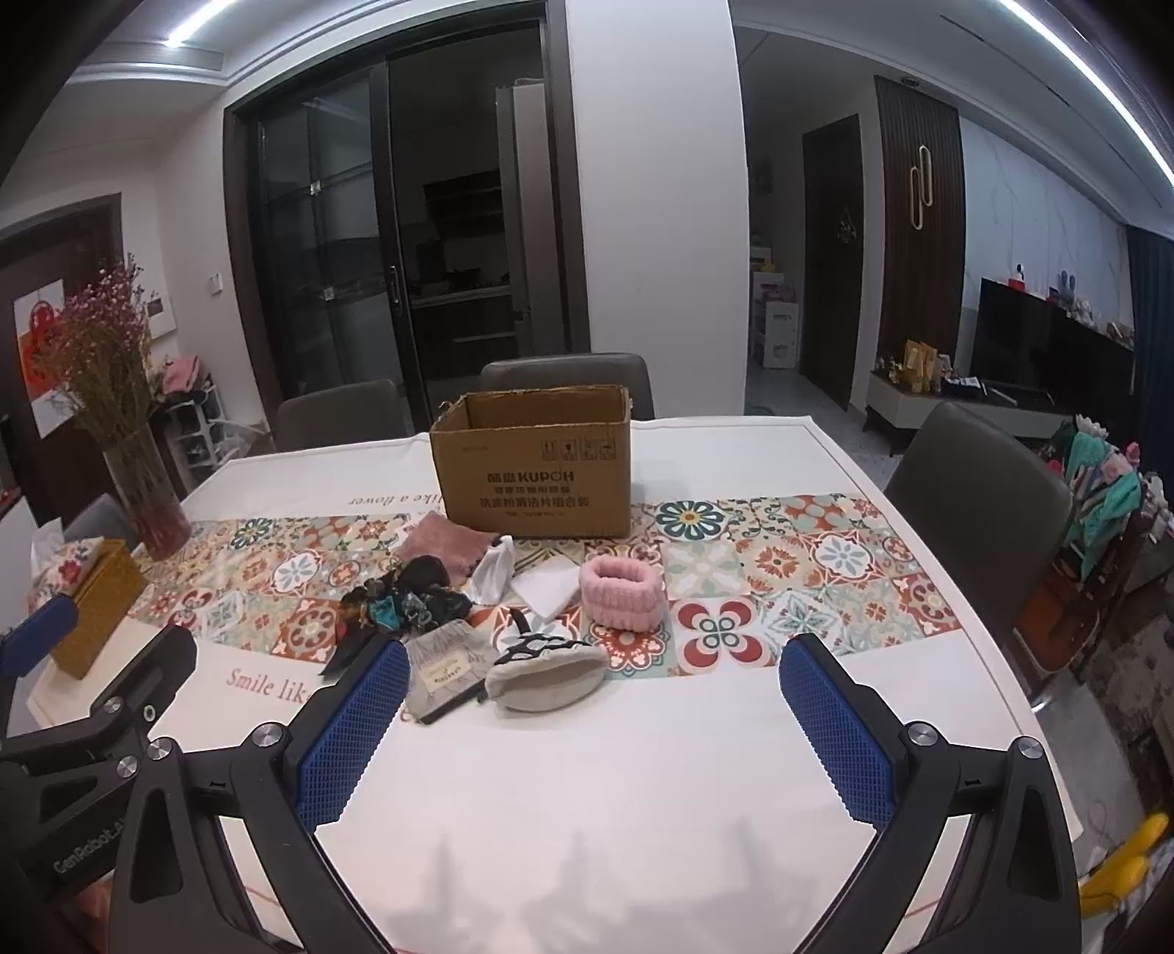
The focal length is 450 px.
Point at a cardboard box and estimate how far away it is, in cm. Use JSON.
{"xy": [523, 461], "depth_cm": 50.8}
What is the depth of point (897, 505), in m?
0.687
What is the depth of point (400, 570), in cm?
46.8
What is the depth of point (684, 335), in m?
1.562
